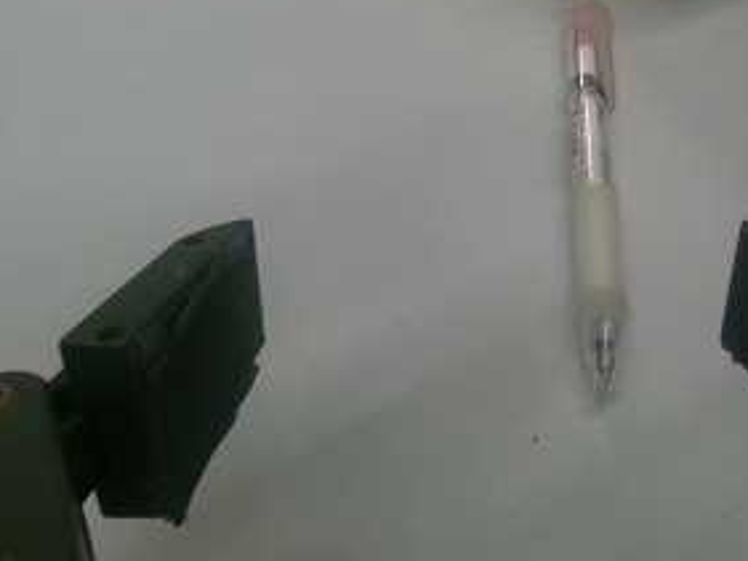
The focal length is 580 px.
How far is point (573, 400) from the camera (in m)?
0.126
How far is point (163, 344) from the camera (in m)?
0.067
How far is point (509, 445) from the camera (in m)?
0.119
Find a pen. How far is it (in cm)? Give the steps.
Position in the image: (594, 203)
Opposite edges: (570, 196), (615, 194)
Size in pixels = √((615 − 570)² + (196 − 194)²) = 45 px
Real size ≈ 1.1 cm
Distance from the camera = focal length × real size / size in pixels = 580 × 1.1 / 45 = 14.2 cm
